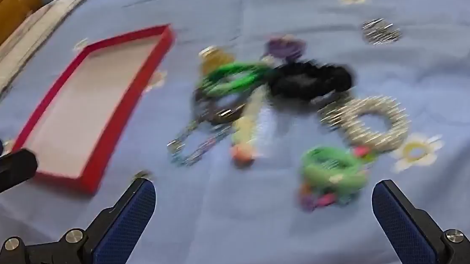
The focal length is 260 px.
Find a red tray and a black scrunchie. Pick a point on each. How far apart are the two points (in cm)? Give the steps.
Red tray: at (73, 131), depth ≈ 27.7 cm
Black scrunchie: at (307, 81), depth ≈ 26.4 cm
Difference in the image plane ≈ 29.9 cm
Depth difference = 27.7 - 26.4 = 1.3 cm
Distance = √(difference in the image plane² + depth difference²) = √(29.9² + 1.3²) = 29.9 cm
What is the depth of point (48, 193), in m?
0.21
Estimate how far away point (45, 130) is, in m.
0.29
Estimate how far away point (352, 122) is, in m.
0.23
